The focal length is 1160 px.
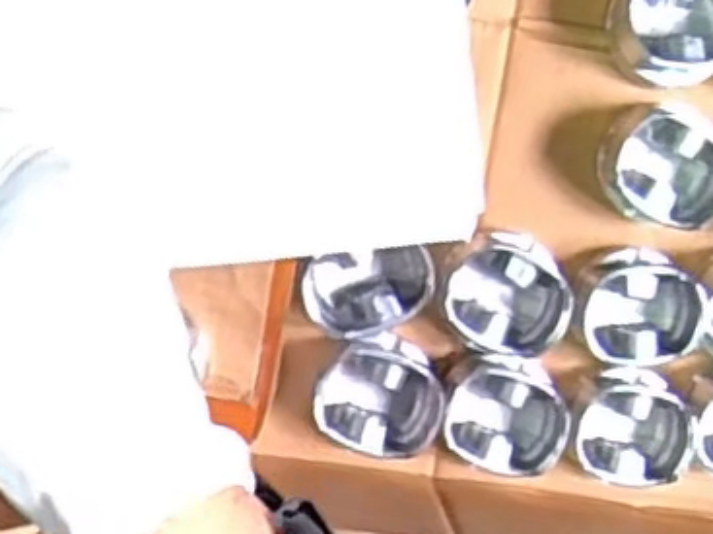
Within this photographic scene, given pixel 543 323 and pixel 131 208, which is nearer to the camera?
pixel 131 208

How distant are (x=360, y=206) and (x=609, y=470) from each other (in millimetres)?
235

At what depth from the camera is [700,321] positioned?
0.690 m

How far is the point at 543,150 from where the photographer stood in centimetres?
71.1

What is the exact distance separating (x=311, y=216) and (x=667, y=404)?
0.261m

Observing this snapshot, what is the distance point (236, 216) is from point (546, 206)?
20.0 cm

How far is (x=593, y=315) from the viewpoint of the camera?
2.385 ft

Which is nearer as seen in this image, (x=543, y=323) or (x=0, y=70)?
(x=0, y=70)

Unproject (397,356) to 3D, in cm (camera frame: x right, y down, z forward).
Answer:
(2.5, 5.4, 70.3)

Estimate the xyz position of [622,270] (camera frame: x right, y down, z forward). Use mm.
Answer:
(163, 2, 700)

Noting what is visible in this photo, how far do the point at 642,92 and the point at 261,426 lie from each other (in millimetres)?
304

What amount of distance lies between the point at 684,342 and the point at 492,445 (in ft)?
0.441

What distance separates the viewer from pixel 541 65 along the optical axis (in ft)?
2.297

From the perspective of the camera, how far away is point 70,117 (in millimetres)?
628

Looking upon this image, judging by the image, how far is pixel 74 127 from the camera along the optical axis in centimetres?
62.8

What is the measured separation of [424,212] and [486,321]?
101 millimetres

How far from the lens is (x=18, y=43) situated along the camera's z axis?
2.012 feet

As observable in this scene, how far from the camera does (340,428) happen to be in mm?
701

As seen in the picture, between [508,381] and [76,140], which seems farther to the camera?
[508,381]

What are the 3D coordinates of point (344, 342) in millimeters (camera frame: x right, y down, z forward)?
(-6, 45, 697)

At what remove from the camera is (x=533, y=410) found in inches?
28.60
